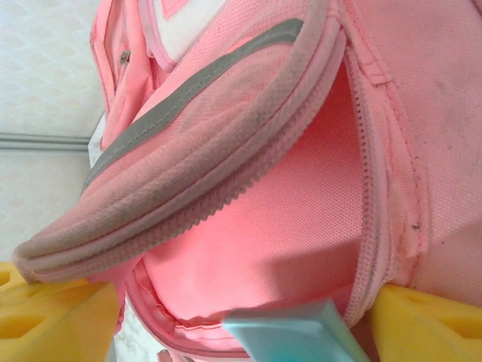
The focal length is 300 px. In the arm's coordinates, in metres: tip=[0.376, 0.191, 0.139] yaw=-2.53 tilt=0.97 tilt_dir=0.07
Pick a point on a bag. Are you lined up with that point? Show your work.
Bag: pixel (300, 166)
Where the gripper would land if lowered straight down: (289, 281)
Offset right in the picture: about 0.007 m
Offset up in the picture: about 0.041 m
Picture right, in the arm's axes = (cos(yaw), sin(yaw)) = (cos(-2.53), sin(-2.53)) = (-0.819, -0.574)
Picture up, in the arm's axes = (-sin(yaw), cos(yaw)) = (0.574, -0.819)
Move = offset right * picture right + offset up * picture up = 0.007 * (-0.819, -0.574) + 0.041 * (0.574, -0.819) = (0.018, -0.038) m
New position = tip + move = (0.376, 0.191) + (0.018, -0.038) = (0.394, 0.153) m
Length of the move = sqrt(0.018^2 + (-0.038)^2) = 0.042 m
Lined up (within 0.02 m)? 0.042 >= 0.02, so no
